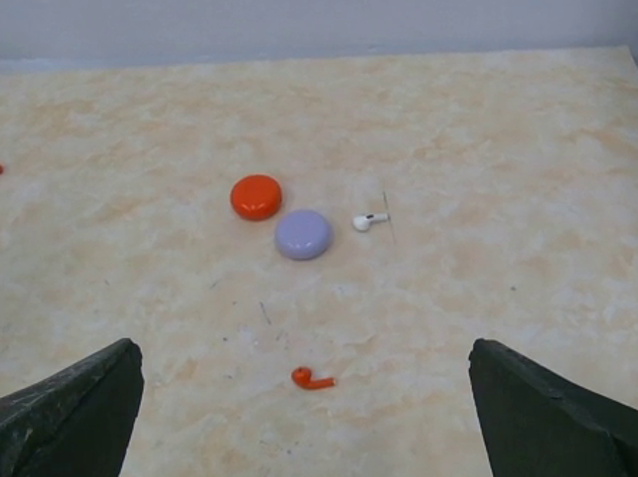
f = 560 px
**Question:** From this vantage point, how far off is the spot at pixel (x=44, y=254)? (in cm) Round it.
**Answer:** 53 centimetres

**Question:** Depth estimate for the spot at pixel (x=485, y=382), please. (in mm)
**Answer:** 136 millimetres

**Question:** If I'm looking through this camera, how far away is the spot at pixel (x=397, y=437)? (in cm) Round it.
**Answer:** 38 centimetres

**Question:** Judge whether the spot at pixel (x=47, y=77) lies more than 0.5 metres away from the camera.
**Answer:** yes

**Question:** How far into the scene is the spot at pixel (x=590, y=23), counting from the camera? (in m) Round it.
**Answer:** 0.64 metres

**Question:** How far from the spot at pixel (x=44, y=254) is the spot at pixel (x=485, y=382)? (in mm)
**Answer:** 495 millimetres

